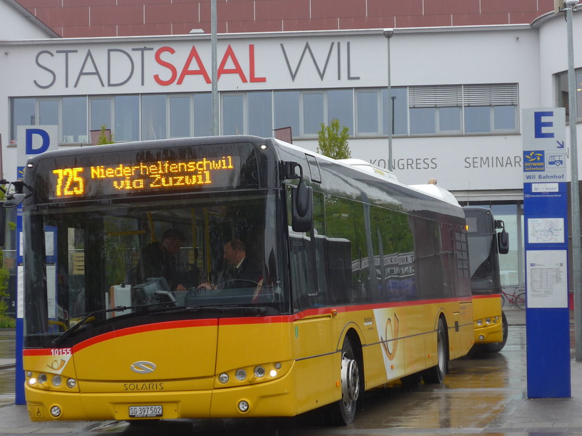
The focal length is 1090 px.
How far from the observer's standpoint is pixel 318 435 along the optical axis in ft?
35.7

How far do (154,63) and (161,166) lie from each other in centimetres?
3270

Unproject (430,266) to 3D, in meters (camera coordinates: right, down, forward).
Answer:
(2.03, 0.71, 15.96)

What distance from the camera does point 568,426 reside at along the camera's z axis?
10900 millimetres

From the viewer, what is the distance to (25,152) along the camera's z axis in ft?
45.5

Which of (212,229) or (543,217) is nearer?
(212,229)

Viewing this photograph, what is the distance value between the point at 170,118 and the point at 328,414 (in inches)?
1236

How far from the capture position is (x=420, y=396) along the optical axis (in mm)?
14423

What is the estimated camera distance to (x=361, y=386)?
11987mm

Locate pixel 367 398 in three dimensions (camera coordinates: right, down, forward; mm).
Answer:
(1014, 2405, 14561)

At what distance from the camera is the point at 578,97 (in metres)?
38.5

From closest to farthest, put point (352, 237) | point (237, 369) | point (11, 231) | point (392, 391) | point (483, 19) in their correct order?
1. point (237, 369)
2. point (352, 237)
3. point (392, 391)
4. point (11, 231)
5. point (483, 19)

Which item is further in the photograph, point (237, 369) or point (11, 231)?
point (11, 231)

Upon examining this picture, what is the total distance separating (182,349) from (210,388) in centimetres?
42

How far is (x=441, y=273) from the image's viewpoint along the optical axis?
16.7 metres

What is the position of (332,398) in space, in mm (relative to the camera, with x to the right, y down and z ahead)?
(409, 1793, 10810)

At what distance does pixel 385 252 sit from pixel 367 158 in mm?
27786

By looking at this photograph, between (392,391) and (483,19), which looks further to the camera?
(483,19)

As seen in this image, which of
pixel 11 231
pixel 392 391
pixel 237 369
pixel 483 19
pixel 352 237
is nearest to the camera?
pixel 237 369

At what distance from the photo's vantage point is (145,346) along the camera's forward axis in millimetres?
9667

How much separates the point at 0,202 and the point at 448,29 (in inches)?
1280

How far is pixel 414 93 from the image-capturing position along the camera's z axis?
41427mm

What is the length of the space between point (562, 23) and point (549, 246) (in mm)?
27648
